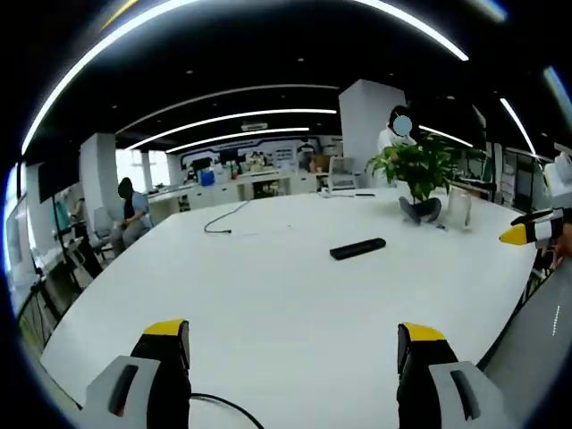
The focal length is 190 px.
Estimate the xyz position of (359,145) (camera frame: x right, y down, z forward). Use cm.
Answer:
(106.8, -140.5, 282.3)

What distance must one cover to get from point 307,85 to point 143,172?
431.2cm

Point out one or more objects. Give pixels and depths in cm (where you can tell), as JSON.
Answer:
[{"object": "remote control", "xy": [357, 248], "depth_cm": 42.2}, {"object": "broad white table", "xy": [269, 295], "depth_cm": 31.0}, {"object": "black cable", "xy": [229, 231]}, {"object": "potted plant", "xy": [421, 170], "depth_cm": 55.9}]

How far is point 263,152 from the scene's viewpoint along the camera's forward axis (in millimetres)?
4370

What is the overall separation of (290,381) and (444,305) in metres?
0.26

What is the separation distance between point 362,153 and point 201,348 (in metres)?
3.20

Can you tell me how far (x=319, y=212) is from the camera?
0.76 m

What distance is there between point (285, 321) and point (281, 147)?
4642mm

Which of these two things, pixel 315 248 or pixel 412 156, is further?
pixel 412 156

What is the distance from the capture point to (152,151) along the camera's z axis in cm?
365.5

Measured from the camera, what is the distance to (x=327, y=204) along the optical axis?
2.834 feet

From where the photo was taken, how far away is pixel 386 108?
2.36 metres

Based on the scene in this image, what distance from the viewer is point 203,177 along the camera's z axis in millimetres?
2872

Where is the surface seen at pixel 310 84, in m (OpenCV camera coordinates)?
(0.294, -2.920, 2.992)

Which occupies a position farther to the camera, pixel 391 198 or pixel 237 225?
pixel 391 198

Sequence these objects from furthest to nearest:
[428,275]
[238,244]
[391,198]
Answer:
[391,198] > [238,244] > [428,275]

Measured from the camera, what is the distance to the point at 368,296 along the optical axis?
0.28 meters

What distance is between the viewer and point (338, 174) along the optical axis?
2735 millimetres
